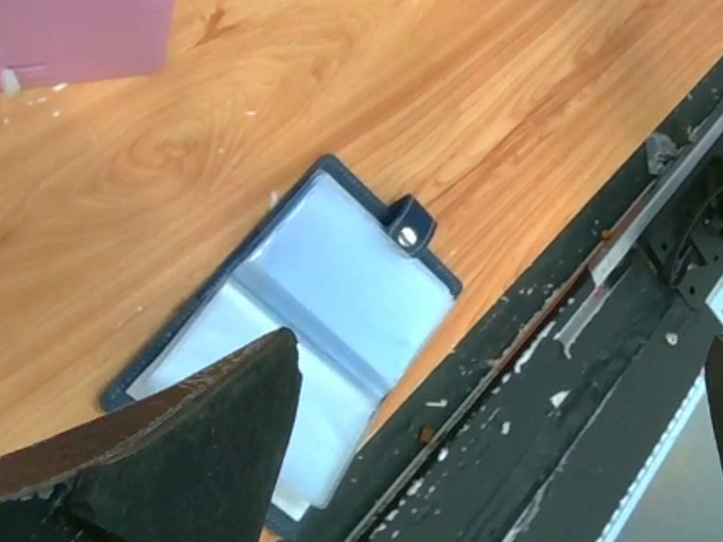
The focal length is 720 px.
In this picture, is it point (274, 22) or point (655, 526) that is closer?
point (274, 22)

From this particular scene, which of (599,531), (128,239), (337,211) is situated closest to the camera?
(128,239)

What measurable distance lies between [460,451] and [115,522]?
0.322m

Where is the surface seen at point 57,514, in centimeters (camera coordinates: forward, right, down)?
(7.5, -2.8, 2.3)

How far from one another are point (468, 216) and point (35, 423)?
0.758 feet

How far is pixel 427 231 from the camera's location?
373 millimetres

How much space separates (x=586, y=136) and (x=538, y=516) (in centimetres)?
24.4

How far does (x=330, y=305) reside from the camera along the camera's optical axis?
35.3cm

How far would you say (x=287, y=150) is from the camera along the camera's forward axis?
1.214ft

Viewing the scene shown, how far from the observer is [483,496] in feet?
1.281

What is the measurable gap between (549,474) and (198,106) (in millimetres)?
273

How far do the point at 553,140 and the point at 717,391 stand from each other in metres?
0.342

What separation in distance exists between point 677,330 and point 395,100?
0.252 metres

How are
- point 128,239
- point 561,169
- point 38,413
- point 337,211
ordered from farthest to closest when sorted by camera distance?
1. point 561,169
2. point 337,211
3. point 128,239
4. point 38,413

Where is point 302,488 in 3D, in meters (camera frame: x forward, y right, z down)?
(0.327, -0.024, 0.095)

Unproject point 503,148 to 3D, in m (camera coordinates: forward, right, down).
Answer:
(0.429, 0.087, -0.075)

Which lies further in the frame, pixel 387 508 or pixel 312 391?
pixel 387 508

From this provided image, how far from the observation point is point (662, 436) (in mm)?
452

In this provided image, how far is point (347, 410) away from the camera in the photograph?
1.142 ft

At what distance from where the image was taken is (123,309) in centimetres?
32.8

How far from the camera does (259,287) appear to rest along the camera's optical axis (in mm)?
342

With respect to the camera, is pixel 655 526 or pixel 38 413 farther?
pixel 655 526

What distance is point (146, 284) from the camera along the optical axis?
13.15 inches
